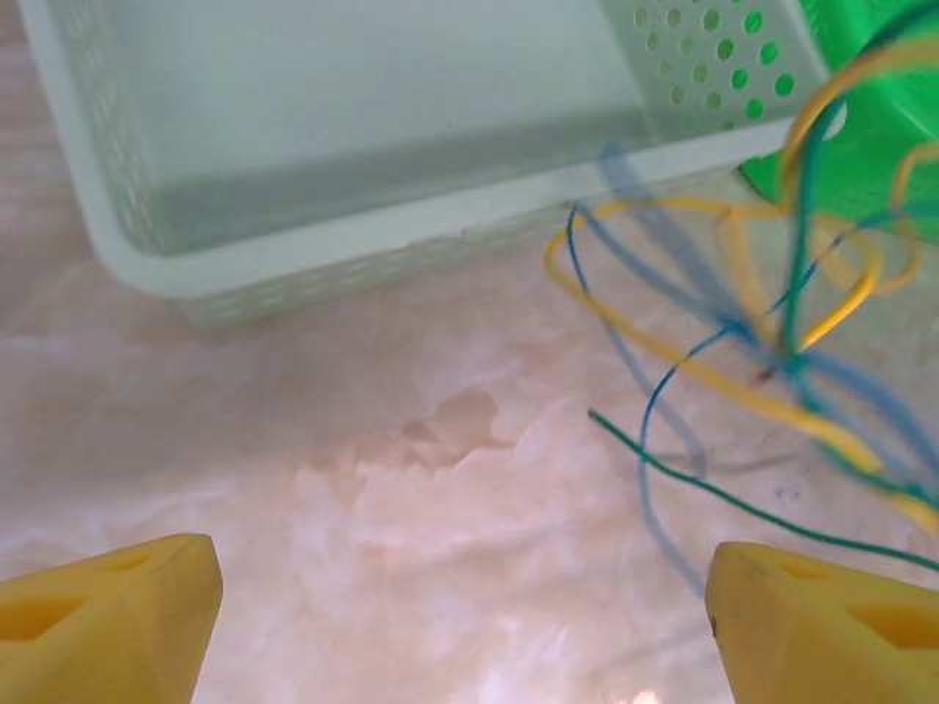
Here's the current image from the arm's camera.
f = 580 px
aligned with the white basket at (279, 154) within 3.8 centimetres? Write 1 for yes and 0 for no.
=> 0
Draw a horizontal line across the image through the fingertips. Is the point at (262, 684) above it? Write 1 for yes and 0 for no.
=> 0
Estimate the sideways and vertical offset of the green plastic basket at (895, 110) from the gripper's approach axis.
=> 0.152 metres right; 0.062 metres up
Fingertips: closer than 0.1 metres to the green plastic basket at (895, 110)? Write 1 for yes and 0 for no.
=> 0
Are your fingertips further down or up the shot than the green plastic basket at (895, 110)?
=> down
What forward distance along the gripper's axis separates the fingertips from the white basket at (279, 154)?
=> 0.175 metres
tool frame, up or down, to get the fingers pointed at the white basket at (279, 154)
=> up
